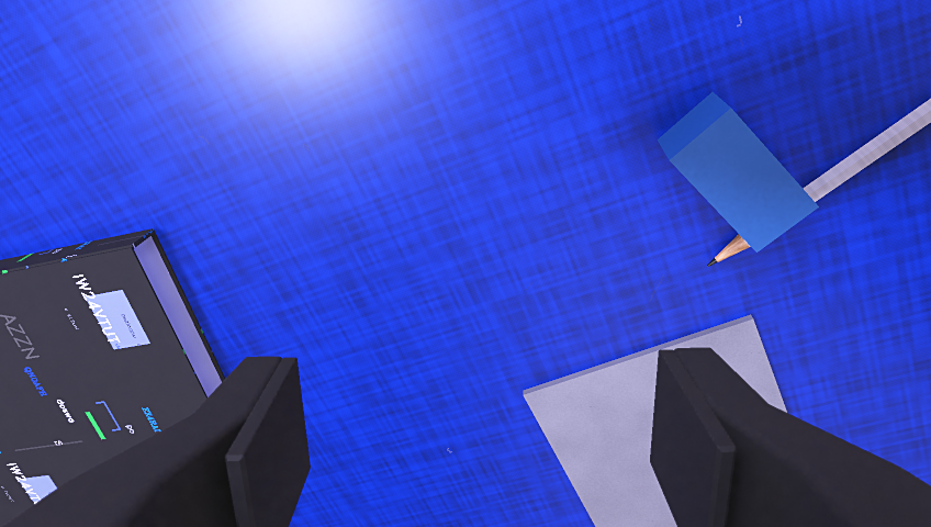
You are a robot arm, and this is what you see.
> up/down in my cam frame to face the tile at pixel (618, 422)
down
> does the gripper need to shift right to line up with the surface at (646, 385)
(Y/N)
Y
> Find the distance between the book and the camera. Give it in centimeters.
29.5
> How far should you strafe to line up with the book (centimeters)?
17.3 left
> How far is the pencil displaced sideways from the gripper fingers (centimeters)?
13.5 right
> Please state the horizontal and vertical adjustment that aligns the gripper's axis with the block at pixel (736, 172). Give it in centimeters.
8.8 right, 1.4 up
